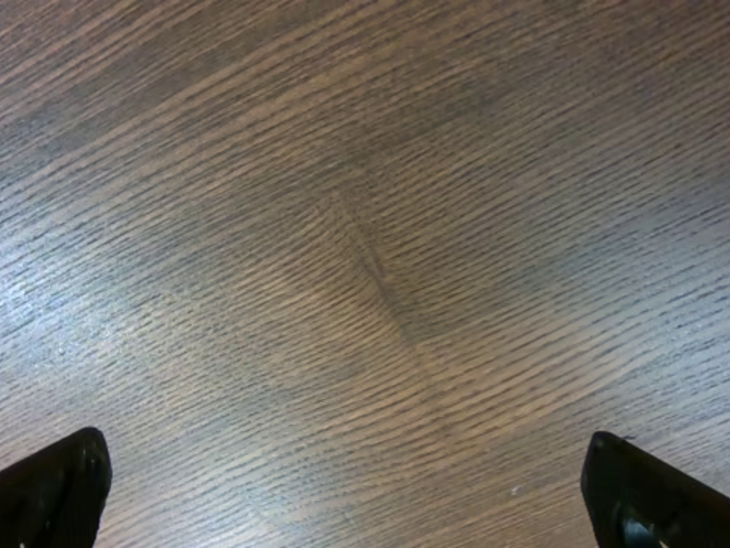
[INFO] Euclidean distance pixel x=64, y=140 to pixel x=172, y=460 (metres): 0.109
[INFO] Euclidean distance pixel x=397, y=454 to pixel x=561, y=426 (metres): 0.058
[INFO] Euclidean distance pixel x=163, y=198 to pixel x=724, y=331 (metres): 0.186
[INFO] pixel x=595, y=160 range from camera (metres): 0.150
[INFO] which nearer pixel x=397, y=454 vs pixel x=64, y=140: pixel x=64, y=140
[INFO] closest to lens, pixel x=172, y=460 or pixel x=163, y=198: pixel x=163, y=198
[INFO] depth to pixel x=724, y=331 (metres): 0.168
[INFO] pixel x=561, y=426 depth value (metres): 0.174
